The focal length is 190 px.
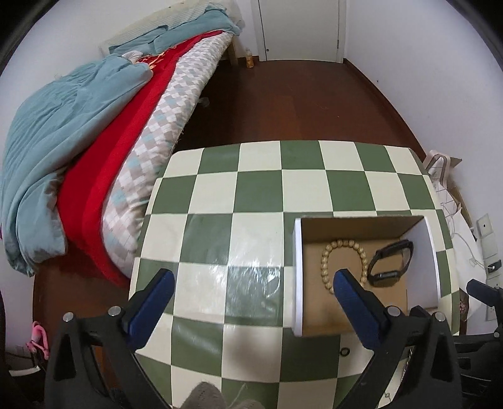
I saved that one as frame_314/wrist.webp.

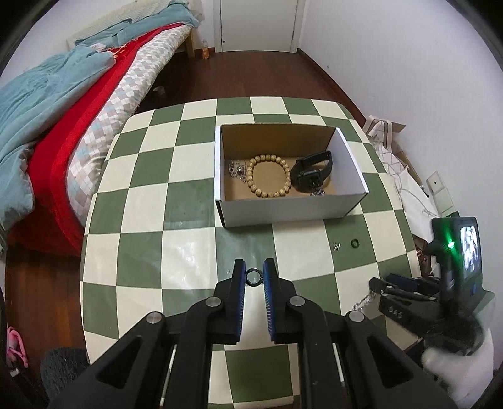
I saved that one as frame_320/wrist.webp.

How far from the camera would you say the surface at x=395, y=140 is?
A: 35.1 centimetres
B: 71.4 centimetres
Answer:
B: 71.4 centimetres
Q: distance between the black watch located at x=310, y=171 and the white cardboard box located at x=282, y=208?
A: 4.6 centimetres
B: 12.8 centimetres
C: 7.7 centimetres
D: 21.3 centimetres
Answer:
C: 7.7 centimetres
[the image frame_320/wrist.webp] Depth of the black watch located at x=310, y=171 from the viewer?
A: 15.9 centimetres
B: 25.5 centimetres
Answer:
B: 25.5 centimetres
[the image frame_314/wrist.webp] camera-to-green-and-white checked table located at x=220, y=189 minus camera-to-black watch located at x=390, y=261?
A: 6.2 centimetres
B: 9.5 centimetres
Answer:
B: 9.5 centimetres
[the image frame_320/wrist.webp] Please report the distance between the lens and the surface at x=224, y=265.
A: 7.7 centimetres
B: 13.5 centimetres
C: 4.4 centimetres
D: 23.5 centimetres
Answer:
D: 23.5 centimetres
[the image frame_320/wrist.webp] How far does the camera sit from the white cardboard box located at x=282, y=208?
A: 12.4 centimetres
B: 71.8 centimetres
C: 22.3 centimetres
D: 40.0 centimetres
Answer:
C: 22.3 centimetres
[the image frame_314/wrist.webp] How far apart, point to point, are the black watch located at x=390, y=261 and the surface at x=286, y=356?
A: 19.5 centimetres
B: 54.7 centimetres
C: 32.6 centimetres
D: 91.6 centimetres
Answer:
A: 19.5 centimetres
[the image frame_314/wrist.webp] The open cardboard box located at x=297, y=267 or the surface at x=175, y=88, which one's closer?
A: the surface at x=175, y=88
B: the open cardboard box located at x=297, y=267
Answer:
B: the open cardboard box located at x=297, y=267
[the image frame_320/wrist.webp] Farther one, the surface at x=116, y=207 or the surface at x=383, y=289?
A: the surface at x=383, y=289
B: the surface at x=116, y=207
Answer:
B: the surface at x=116, y=207
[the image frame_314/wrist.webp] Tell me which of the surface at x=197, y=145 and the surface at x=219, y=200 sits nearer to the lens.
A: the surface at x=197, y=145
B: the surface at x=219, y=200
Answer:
B: the surface at x=219, y=200
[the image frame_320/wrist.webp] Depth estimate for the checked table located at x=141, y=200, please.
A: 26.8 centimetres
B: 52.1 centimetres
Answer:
A: 26.8 centimetres
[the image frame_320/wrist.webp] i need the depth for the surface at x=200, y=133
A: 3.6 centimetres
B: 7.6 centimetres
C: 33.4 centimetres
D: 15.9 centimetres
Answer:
C: 33.4 centimetres
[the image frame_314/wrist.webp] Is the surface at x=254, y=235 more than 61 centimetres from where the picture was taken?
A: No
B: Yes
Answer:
A: No
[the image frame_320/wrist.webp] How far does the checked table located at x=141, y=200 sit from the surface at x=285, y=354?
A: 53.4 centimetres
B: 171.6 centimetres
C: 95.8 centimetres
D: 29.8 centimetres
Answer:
D: 29.8 centimetres
